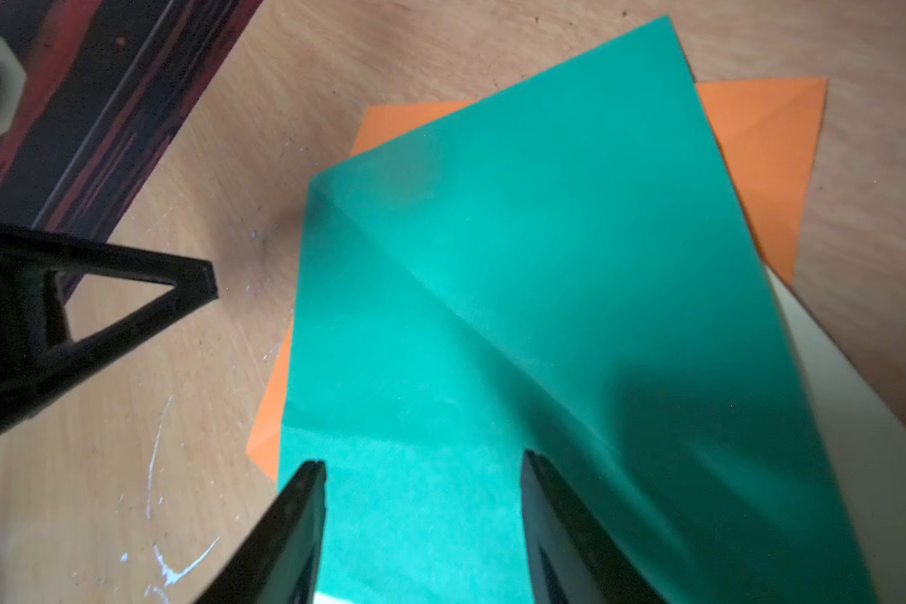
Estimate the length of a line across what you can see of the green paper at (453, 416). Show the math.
Actual size ≈ 19.2 cm
Endpoints: (279, 476), (775, 307)
Size in pixels = √((775 − 279)² + (476 − 307)²) = 524 px
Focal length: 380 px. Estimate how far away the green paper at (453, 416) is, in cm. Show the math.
Distance = focal length × actual size / size in pixels = 380 × 19.2 / 524 = 13.9 cm
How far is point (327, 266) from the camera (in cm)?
19.8
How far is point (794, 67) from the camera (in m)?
0.116
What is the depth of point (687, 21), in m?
0.138
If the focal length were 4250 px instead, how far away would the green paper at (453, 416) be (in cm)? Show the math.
Distance = focal length × actual size / size in pixels = 4250 × 19.2 / 524 = 155.7 cm
